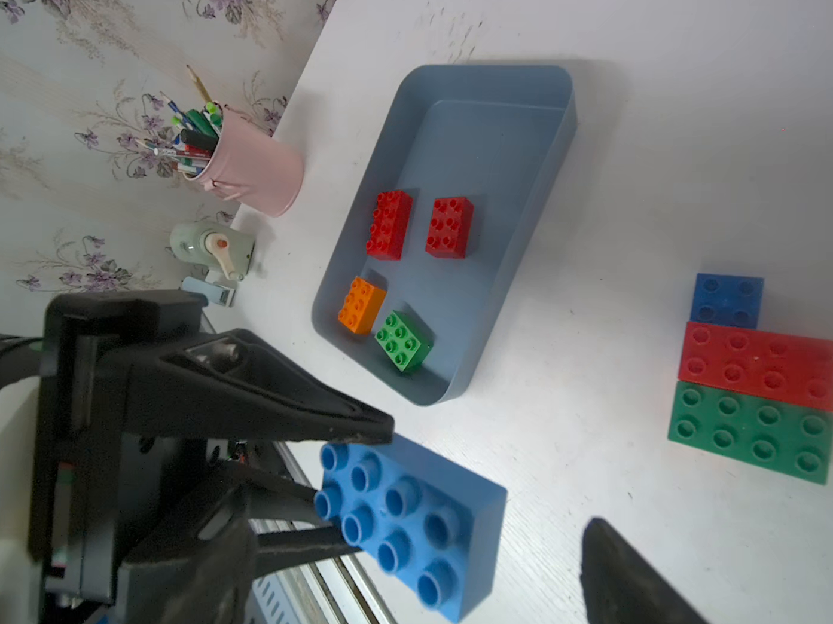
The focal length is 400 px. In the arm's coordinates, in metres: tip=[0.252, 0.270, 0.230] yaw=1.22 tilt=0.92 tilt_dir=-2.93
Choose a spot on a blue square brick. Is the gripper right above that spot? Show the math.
Blue square brick: pixel (411, 508)
Where the gripper would land: (458, 523)
Gap right in the image ≈ -0.015 m
Gap up in the image ≈ 0.002 m
Image right, in the arm's axes = (cos(yaw), sin(yaw)) = (cos(1.22), sin(1.22)) = (0.344, 0.939)
Image up, in the arm's axes = (-sin(yaw), cos(yaw)) = (-0.939, 0.344)
Move = gap right × image right + gap up × image up = -0.015 × (0.344, 0.939) + 0.002 × (-0.939, 0.344) = (-0.007, -0.013) m
New position = tip + move = (0.252, 0.270) + (-0.007, -0.013) = (0.245, 0.257) m
Length of the move = √((-0.007)² + (-0.013)²) = 0.015 m
Lined up (within 0.02 m)? 0.015 < 0.02, so yes
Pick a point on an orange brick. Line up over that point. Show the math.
Orange brick: pixel (363, 301)
Where the gripper would land: (458, 523)
Gap right in the image ≈ -0.201 m
Gap up in the image ≈ 0.141 m
Image right, in the arm's axes = (cos(yaw), sin(yaw)) = (cos(1.22), sin(1.22)) = (0.344, 0.939)
Image up, in the arm's axes = (-sin(yaw), cos(yaw)) = (-0.939, 0.344)
Move = gap right × image right + gap up × image up = -0.201 × (0.344, 0.939) + 0.141 × (-0.939, 0.344) = (-0.202, -0.140) m
New position = tip + move = (0.252, 0.270) + (-0.202, -0.140) = (0.050, 0.130) m
Length of the move = √((-0.202)² + (-0.140)²) = 0.246 m
Already lined up (within 0.02 m)? 0.246 ≥ 0.02, so no
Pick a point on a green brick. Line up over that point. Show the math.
Green brick: pixel (778, 436)
Where the gripper would land: (458, 523)
Gap right in the image ≈ 0.090 m
Gap up in the image ≈ 0.024 m
Image right, in the arm's axes = (cos(yaw), sin(yaw)) = (cos(1.22), sin(1.22)) = (0.344, 0.939)
Image up, in the arm's axes = (-sin(yaw), cos(yaw)) = (-0.939, 0.344)
Move = gap right × image right + gap up × image up = 0.090 × (0.344, 0.939) + 0.024 × (-0.939, 0.344) = (0.008, 0.093) m
New position = tip + move = (0.252, 0.270) + (0.008, 0.093) = (0.260, 0.363) m
Length of the move = √(0.008² + 0.093²) = 0.093 m
Already lined up (within 0.02 m)? 0.093 ≥ 0.02, so no
